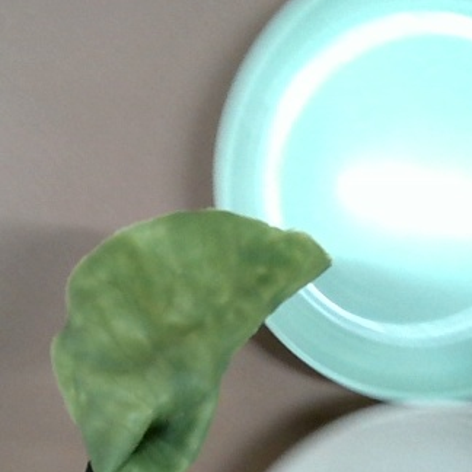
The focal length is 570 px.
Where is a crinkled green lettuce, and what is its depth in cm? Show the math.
Position in the image: (172, 292)
Opposite edges: (71, 279), (219, 382)
Size in the image = √((219 − 71)² + (382 − 279)²) = 180 px
Real size ≈ 4.7 cm
Distance = focal length × real size ÷ size in the image = 570 × 4.7 ÷ 180 = 14.9 cm
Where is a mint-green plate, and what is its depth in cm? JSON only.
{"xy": [421, 112], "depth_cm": 25.7}
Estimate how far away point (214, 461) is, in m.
0.282
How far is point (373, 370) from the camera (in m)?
0.258
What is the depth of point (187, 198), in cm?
26.6
